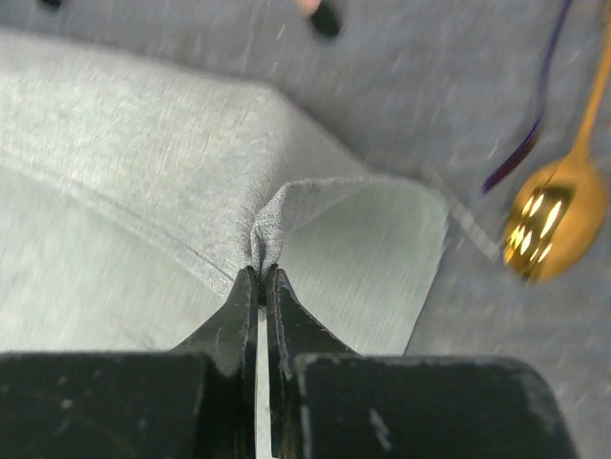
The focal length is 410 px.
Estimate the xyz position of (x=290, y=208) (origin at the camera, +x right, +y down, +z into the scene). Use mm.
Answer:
(-6, -8, 160)

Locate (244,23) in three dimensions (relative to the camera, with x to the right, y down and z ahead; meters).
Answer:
(-0.045, -0.152, 0.301)

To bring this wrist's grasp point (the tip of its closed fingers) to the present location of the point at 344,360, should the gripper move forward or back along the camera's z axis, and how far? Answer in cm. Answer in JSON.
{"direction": "back", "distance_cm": 11.4}

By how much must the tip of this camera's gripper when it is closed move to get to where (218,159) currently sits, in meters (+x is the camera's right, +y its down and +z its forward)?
(-0.037, -0.059, 0.094)

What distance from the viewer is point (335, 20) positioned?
27.6cm

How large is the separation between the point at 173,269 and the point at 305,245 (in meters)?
0.103

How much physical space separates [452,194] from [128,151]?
0.683ft

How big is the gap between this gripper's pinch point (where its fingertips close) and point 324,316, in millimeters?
125

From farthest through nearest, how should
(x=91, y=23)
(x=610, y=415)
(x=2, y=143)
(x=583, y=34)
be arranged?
(x=91, y=23) > (x=2, y=143) > (x=583, y=34) > (x=610, y=415)

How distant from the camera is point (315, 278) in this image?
10.42 inches

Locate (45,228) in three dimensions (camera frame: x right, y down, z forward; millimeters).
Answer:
(-214, -1, 320)

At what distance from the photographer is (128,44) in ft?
1.057

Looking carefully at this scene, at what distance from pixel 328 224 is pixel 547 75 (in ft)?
0.507

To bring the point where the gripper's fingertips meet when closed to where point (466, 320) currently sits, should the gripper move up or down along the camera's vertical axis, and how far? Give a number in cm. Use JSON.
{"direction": "down", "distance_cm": 3.6}

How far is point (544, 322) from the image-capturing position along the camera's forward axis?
240 mm

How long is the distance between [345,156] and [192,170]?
0.096 meters

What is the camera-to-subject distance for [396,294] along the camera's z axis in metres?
0.258

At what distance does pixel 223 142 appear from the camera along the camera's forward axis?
0.248 metres

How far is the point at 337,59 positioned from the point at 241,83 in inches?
2.68

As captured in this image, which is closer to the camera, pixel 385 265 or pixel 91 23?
pixel 385 265

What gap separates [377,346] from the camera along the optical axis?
25.7 cm

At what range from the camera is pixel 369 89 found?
27.6 centimetres

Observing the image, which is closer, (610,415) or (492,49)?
(610,415)

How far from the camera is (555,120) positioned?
251 mm

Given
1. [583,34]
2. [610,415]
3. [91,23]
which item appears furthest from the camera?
[91,23]

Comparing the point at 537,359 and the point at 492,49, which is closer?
the point at 537,359

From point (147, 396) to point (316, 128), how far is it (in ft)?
0.811
